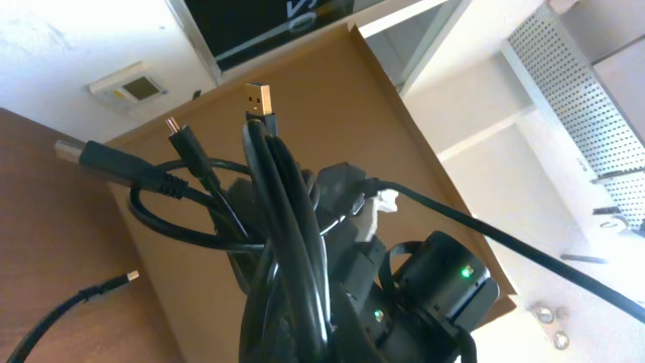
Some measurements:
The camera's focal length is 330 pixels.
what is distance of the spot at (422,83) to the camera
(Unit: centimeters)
196.1 cm.
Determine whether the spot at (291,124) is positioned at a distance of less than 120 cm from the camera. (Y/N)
Y.
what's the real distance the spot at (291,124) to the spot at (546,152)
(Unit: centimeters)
202.6 cm.
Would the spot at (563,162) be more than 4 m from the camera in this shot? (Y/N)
N.
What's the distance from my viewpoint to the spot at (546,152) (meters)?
2.172 m.
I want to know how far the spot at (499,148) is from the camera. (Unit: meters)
2.347 m.
